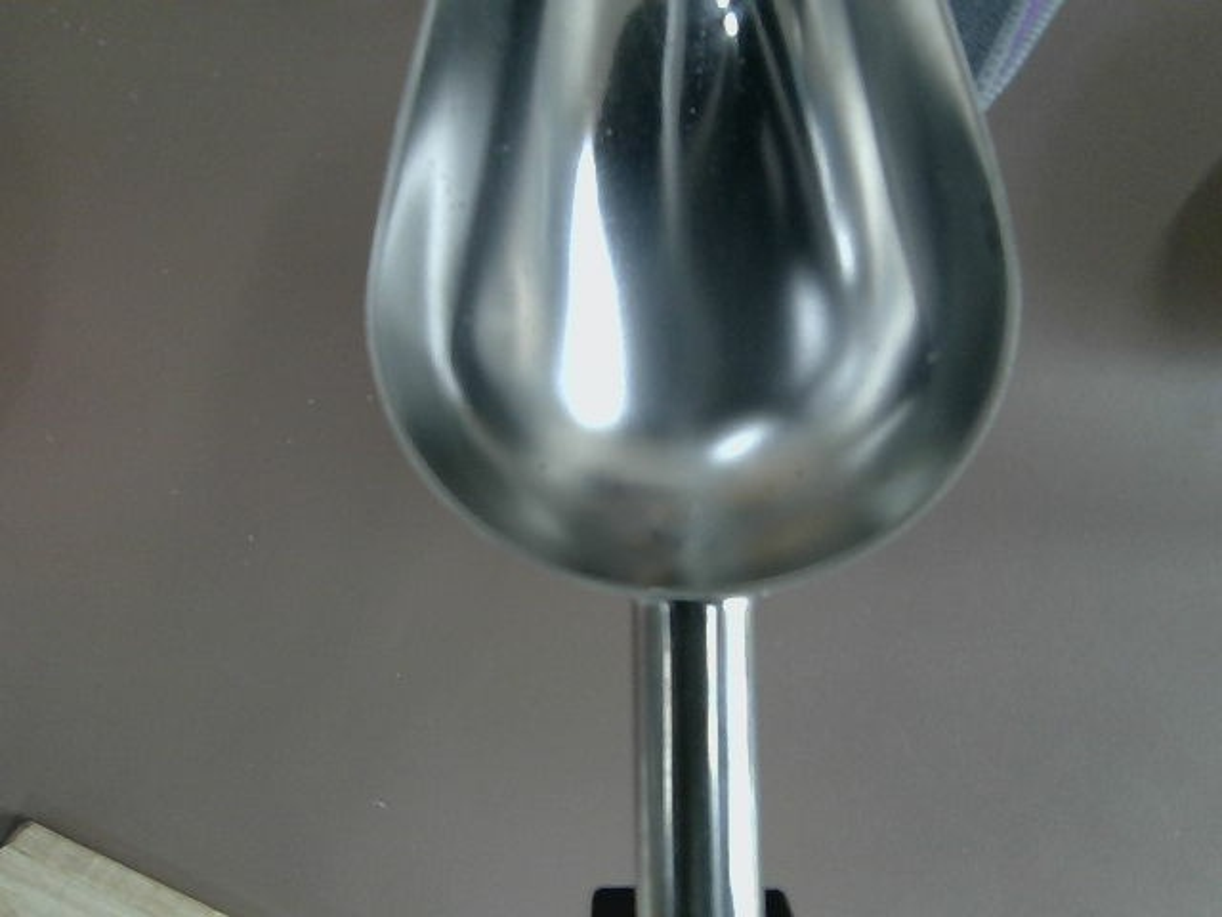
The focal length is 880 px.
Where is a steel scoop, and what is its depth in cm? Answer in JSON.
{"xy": [694, 268], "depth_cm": 12.9}
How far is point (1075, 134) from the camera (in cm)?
32.0
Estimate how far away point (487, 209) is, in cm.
13.6
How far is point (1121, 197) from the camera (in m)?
0.325
